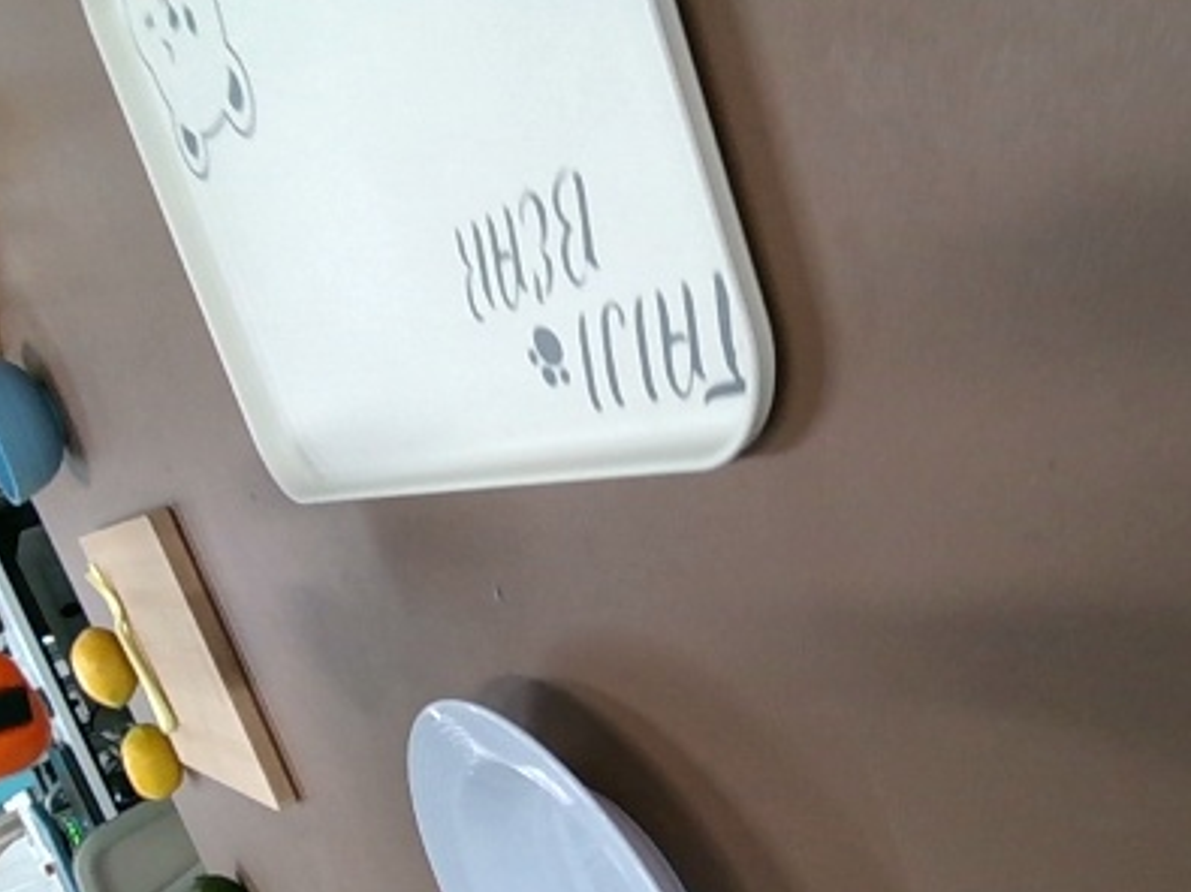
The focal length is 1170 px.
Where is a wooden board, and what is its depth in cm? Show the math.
Location: (221, 736)
Endpoints: (124, 522), (248, 796)
Span in the image = √((248 − 124)² + (796 − 522)²) = 301 px
True span ≈ 24.3 cm
Depth = focal length × true span ÷ span in the image = 1170 × 24.3 ÷ 301 = 94.5 cm
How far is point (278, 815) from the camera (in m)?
0.969
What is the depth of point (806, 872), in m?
0.372
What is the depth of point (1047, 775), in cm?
27.5
